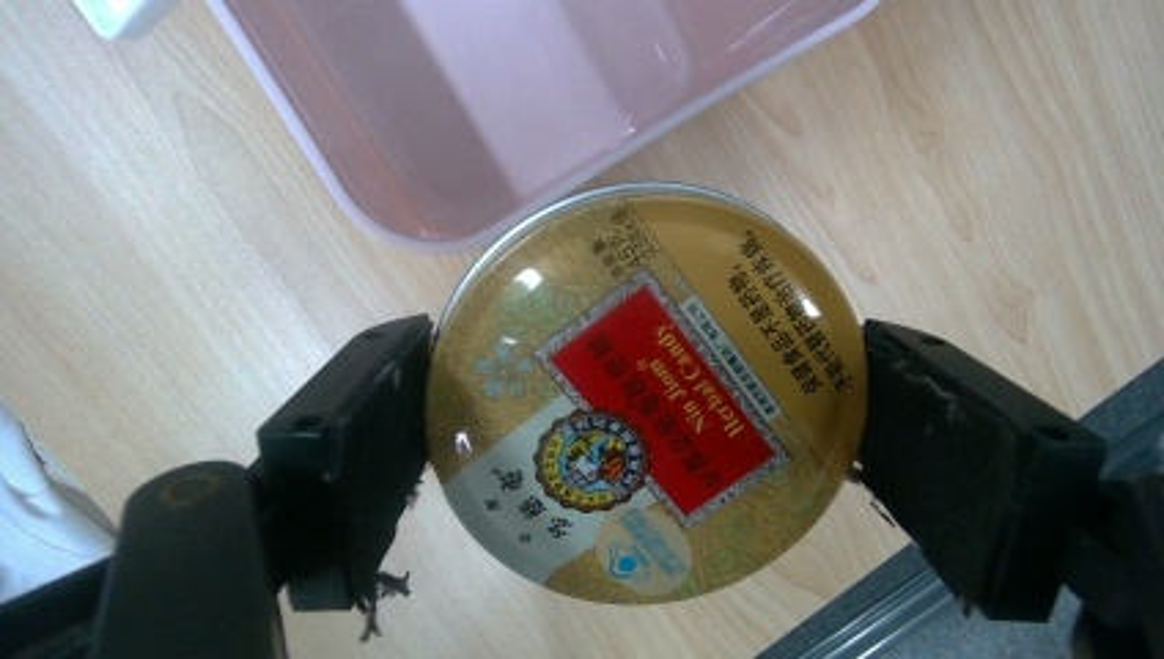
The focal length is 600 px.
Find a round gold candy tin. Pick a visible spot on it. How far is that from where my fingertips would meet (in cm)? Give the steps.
Where the fingertips would meet: pixel (628, 363), depth ≈ 11.2 cm
Round gold candy tin: pixel (649, 385), depth ≈ 8.6 cm
Ahead = object depth - fingertip depth = 8.6 - 11.2 = -2.6 cm
Right of the fingertips ≈ 0.1 cm
Down from the fingertips ≈ 0.2 cm
Total distance = √(ahead² + right² + down²) = √((-2.6)² + 0.1² + 0.2²) = 2.6 cm
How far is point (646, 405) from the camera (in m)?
0.087
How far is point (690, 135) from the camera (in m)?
0.274
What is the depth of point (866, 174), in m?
0.294
